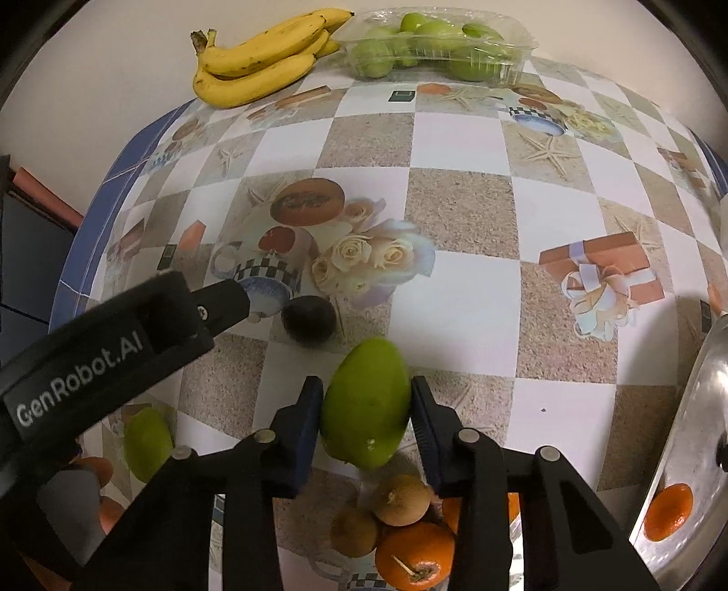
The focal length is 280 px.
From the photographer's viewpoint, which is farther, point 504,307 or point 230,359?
point 230,359

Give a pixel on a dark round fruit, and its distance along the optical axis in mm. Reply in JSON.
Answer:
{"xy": [309, 318], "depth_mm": 130}

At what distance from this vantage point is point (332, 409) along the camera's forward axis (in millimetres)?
102

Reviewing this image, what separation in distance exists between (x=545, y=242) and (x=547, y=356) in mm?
64

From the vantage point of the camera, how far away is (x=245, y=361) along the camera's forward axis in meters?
0.154

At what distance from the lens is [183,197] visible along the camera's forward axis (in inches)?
8.41

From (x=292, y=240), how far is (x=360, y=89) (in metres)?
0.175

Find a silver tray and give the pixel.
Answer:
[696, 409]

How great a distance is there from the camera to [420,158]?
6.41 inches

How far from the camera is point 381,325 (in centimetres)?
14.2

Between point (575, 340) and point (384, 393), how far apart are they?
10.6cm

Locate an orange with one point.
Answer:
(669, 511)

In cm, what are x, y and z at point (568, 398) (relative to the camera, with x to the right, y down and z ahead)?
(10.5, 4.3, 10.9)

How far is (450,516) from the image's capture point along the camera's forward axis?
0.088 m

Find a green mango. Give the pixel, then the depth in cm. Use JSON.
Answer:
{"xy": [364, 409], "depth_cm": 9.9}

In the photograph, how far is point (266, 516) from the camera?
5.0cm

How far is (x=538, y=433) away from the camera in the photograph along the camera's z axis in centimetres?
10.9

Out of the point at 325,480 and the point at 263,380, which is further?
the point at 263,380

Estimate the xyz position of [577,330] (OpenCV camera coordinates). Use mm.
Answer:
(114, 9, 116)

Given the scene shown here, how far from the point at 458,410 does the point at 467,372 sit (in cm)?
1.9

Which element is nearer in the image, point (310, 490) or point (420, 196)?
point (310, 490)
